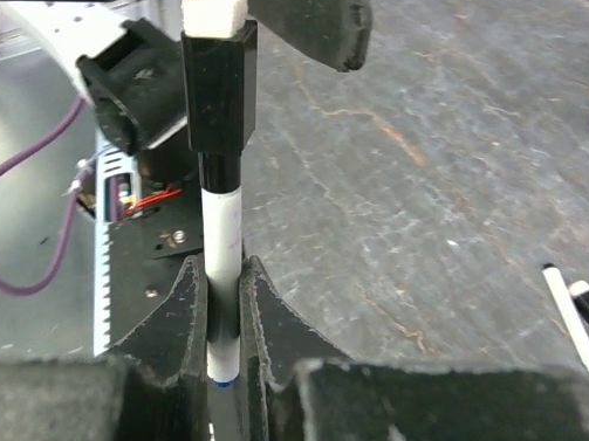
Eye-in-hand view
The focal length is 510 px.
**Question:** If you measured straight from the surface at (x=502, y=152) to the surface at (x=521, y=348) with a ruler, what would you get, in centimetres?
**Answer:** approximately 16.8 centimetres

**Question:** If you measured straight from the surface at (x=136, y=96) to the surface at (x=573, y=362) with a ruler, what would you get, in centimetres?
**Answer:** approximately 34.4 centimetres

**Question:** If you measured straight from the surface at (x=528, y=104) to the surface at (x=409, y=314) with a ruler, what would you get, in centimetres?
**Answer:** approximately 22.7 centimetres

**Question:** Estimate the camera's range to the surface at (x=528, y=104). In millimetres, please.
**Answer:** approximately 470 millimetres

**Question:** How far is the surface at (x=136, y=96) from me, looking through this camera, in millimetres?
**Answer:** approximately 346 millimetres

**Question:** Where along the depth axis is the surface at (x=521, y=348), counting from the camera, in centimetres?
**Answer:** approximately 36.2 centimetres

